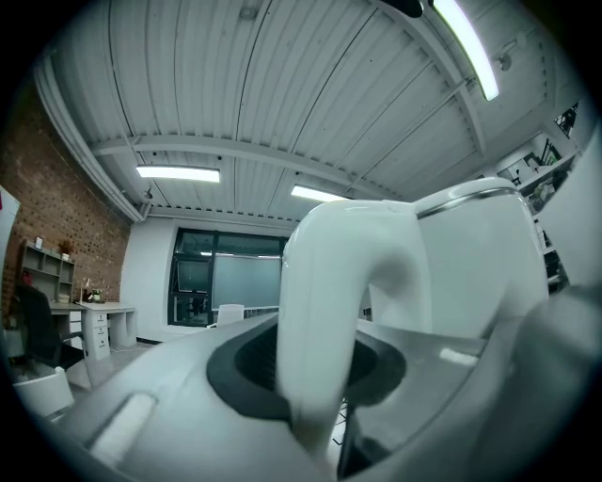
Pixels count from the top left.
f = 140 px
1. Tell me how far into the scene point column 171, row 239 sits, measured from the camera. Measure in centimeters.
Roughly 243.6 centimeters
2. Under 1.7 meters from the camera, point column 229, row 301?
No
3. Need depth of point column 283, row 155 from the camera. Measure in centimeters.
Roughly 163.3 centimeters
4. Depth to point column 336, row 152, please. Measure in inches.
Roughly 67.7 inches
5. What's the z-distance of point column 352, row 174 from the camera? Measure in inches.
Roughly 83.0 inches
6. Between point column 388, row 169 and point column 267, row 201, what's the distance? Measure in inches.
Roughly 90.6 inches
